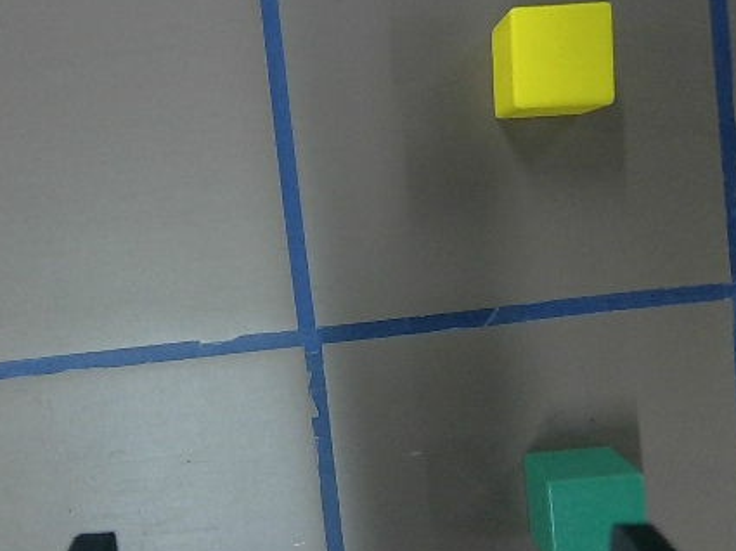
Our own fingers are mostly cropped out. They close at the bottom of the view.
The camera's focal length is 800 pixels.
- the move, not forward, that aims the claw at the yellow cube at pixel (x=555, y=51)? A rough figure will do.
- Move 11 centimeters right and 13 centimeters up.
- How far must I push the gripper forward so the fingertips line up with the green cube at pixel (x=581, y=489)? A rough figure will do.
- Roughly 24 centimeters ahead of the tips.
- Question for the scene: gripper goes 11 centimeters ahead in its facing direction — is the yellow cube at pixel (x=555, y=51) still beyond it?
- yep
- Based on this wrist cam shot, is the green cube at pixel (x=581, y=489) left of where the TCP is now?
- nope
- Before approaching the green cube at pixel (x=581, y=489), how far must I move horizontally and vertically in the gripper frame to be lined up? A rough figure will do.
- You'd move 13 centimeters right and 9 centimeters down.
